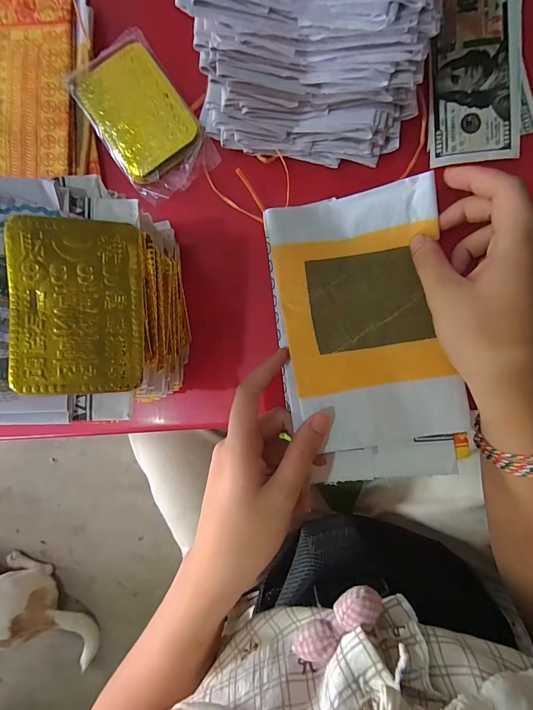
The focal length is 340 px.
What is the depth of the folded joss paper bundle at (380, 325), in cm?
25.2
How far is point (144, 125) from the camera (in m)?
0.274
